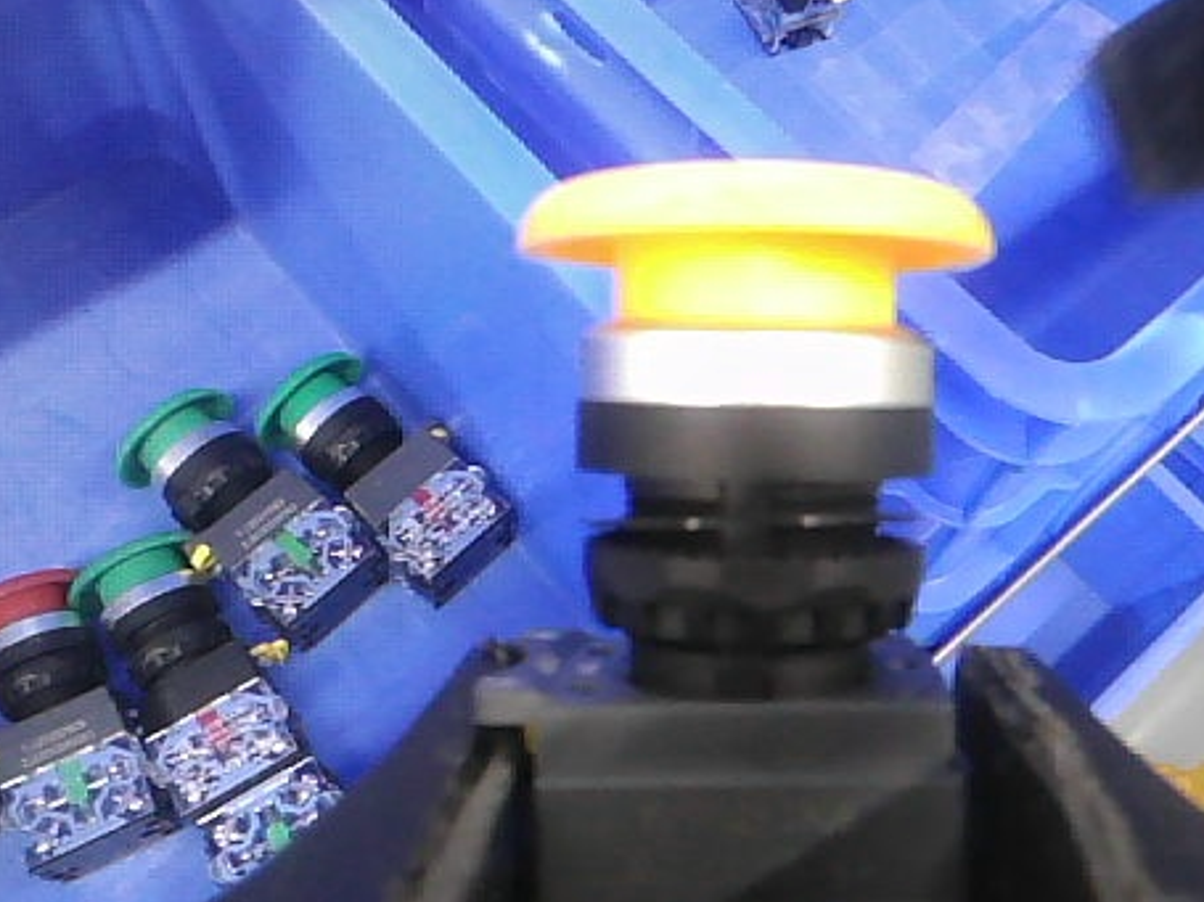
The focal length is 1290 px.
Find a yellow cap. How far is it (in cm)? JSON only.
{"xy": [715, 242], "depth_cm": 8.5}
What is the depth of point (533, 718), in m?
0.09
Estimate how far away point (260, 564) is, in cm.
36.3
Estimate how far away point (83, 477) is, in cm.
39.8
